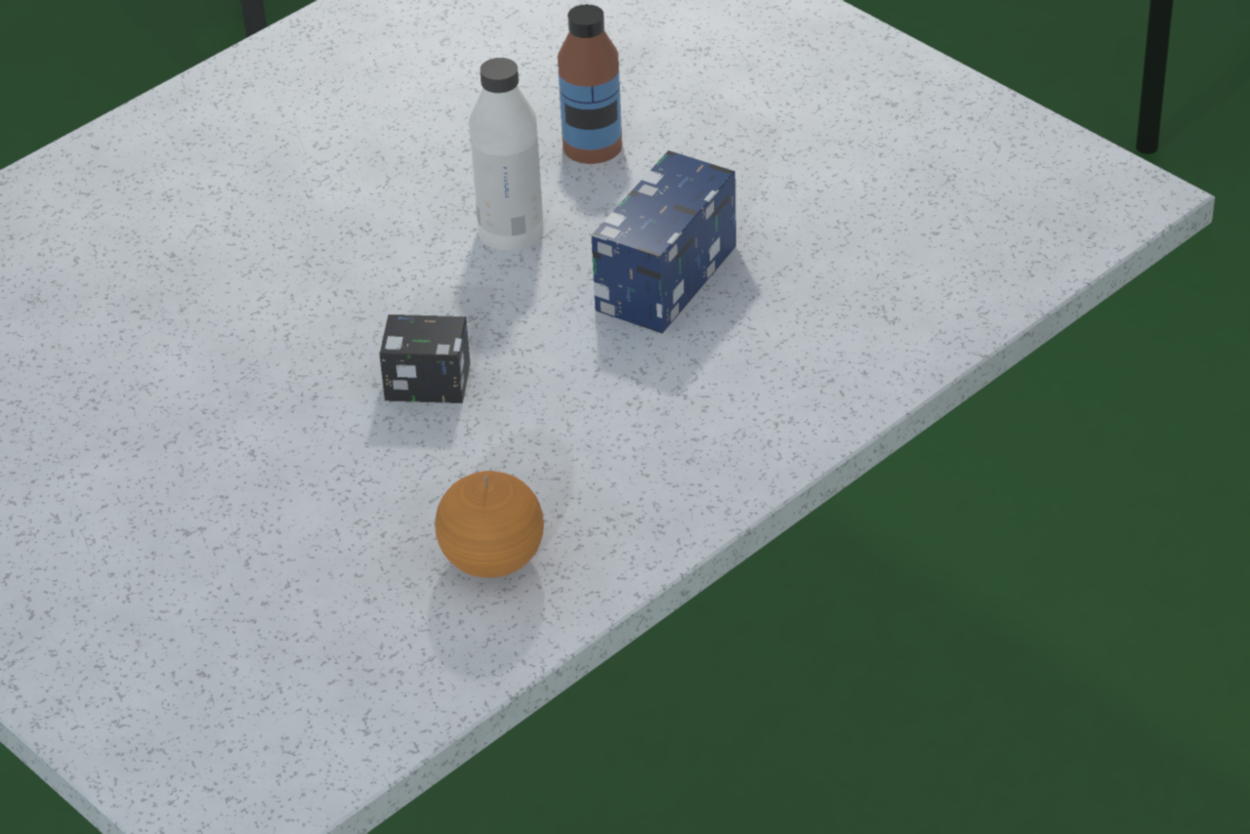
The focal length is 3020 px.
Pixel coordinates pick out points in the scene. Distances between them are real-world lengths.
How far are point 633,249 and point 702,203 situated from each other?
0.077 metres

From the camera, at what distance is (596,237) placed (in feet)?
7.670

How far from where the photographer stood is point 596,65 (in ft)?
8.110

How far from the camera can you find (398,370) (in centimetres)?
229.6

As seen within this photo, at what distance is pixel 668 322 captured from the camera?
2370 mm

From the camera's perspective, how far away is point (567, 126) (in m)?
2.519

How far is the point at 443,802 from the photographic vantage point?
3.072m

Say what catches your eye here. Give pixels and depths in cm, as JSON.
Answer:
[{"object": "box", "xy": [664, 241], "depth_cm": 232.9}]

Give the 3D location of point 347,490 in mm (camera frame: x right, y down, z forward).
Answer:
(-207, 55, 2246)

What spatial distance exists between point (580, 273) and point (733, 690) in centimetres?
86.1

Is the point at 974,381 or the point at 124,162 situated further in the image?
the point at 124,162

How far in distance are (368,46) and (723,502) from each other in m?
0.668

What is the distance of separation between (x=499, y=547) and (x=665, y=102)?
60.7 centimetres

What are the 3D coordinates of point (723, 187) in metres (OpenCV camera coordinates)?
(0.077, -0.182, 2.382)

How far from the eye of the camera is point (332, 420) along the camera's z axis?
2.305 m

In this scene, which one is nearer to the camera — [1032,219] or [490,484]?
[490,484]

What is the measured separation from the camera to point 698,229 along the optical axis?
2365mm

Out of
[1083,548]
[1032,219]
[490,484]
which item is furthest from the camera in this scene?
[1083,548]
